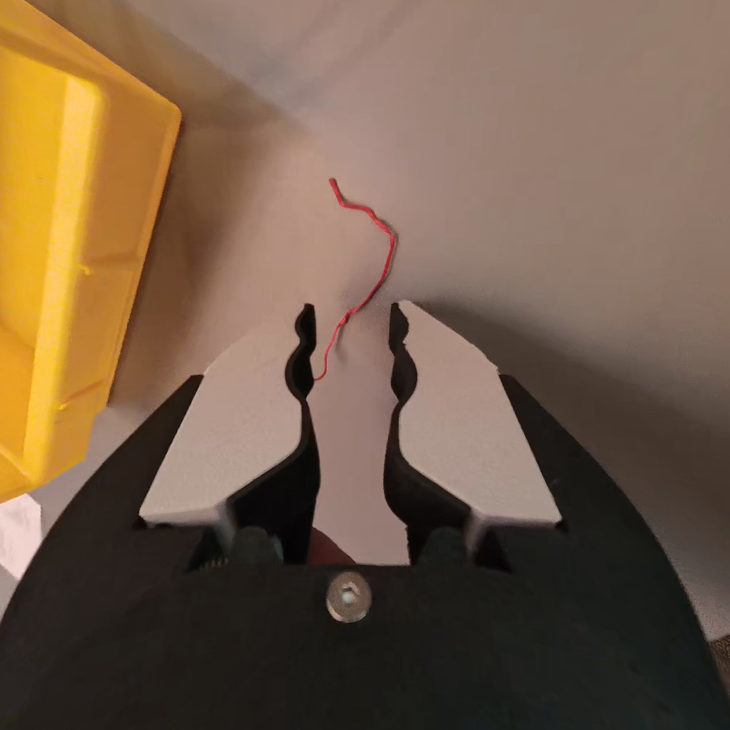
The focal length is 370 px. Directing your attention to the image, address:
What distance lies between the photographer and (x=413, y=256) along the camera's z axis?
0.137 meters

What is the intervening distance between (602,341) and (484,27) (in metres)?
0.104

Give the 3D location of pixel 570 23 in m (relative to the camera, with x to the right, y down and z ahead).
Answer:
(0.057, -0.094, 0.098)

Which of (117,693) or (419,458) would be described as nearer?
(117,693)

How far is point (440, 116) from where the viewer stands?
0.381 ft

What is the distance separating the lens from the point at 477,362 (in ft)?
0.320

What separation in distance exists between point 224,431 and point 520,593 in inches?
2.28

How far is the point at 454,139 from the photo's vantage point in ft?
0.386

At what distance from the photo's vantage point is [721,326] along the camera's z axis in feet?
0.375

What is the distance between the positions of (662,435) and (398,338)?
9.7cm

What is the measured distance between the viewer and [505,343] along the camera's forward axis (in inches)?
5.42

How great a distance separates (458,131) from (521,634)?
128 mm

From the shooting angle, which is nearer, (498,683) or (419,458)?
(498,683)

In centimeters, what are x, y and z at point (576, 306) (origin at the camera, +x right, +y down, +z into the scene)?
(7.0, -2.0, 12.5)

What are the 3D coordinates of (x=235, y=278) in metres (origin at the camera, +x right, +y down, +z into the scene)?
(-0.060, -0.040, 0.167)

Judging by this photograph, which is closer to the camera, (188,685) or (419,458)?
(188,685)

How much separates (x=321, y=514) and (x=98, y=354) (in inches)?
5.34

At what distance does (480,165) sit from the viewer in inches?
4.64

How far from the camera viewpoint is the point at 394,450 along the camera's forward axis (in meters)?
0.075

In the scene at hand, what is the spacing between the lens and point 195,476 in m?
0.069

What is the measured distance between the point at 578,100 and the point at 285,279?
0.117m
